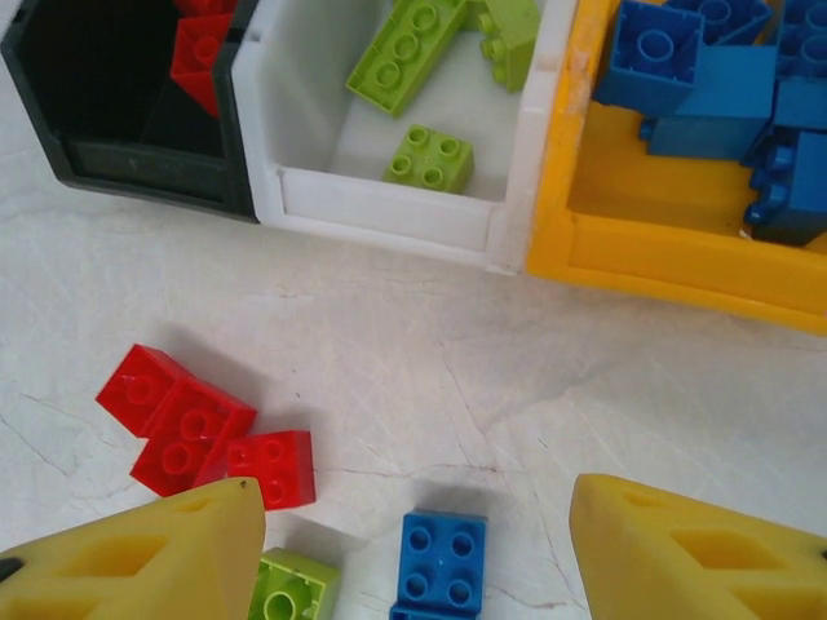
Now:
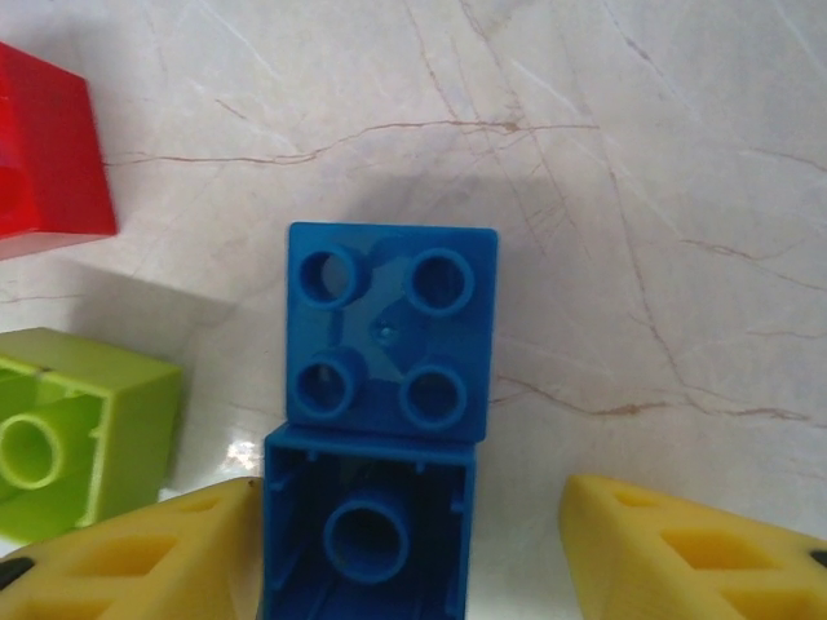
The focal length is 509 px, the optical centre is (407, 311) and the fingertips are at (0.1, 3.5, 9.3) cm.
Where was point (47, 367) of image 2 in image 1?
[297, 569]
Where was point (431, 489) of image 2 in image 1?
out of view
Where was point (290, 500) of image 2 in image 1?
out of view
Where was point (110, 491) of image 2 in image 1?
out of view
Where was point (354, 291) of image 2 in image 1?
[429, 546]
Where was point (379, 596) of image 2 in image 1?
out of view
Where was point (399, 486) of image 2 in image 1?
out of view
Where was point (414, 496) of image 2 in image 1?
out of view
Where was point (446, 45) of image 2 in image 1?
[466, 434]
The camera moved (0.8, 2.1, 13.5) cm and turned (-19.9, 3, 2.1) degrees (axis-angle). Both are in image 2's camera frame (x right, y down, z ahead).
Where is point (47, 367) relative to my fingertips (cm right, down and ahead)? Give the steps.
Match in image 1: (297, 569)
Lens distortion: small
Corrected for the turn = (297, 569) rotated by (19.9, -3, -2.1) degrees = (287, 379)
Shift in x = 287 - 47 = 240 px
Pixels from centre = 287 - 407 = -120 px
Depth = (focal length * move right - pixels from centre * move ahead) / shift = (509 * 0.8 - (-120) * 13.5) / 240 = (407.2 - (-1620)) / 240 = 2027.2 / 240 = 8.4 cm
Right of the camera = (x - centre x) * depth / focal length = (47 - 407) * 8.4 / 509 = -5.9 cm
Down from the camera = (y - centre y) * depth / focal length = (367 - 311) * 8.4 / 509 = 0.9 cm
From the fingertips = (right, down, depth) - fingertips = (-5.9, 0.9, 8.4) - (0.1, 3.5, 9.3) = (-6.0, -2.6, -0.9) cm
Between the fingers? no
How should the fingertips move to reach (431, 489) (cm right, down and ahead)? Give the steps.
Match in image 1: out of view, so can't triangulate
Estimated depth ~ 7.8 cm
Right of the camera = (x - centre x) * depth / focal length = (431 - 407) * 7.8 / 509 = 0.4 cm
Down from the camera = (y - centre y) * depth / focal length = (489 - 311) * 7.8 / 509 = 2.7 cm
From the fingertips = (right, down, depth) - fingertips = (0.4, 2.7, 7.8) - (0.1, 3.5, 9.3) = (0.3, -0.8, -1.5) cm
Between the fingers? maybe
